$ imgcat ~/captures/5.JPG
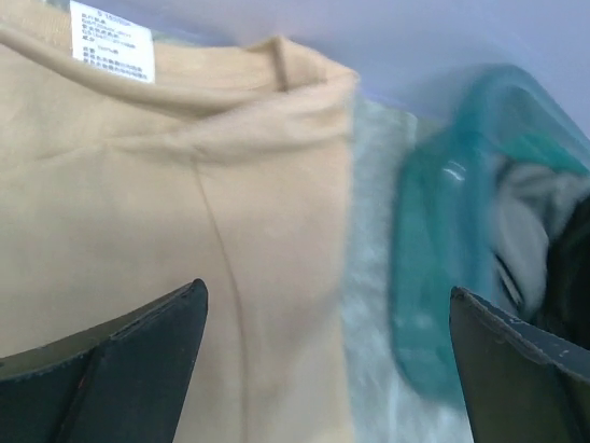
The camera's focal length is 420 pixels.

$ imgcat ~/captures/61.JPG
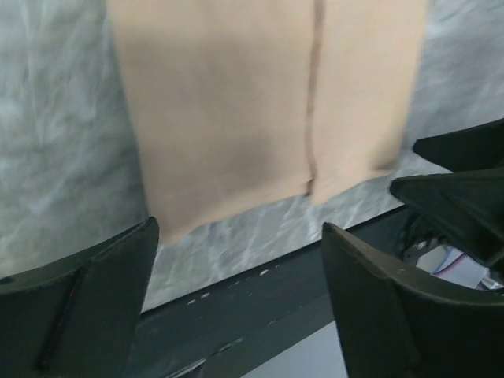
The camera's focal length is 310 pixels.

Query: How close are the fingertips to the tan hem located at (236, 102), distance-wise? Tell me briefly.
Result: From the end effector fingertips to the tan hem located at (236, 102) it is 8 centimetres.
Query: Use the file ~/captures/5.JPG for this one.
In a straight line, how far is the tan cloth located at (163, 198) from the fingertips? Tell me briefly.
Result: From the end effector fingertips to the tan cloth located at (163, 198) it is 9 centimetres.
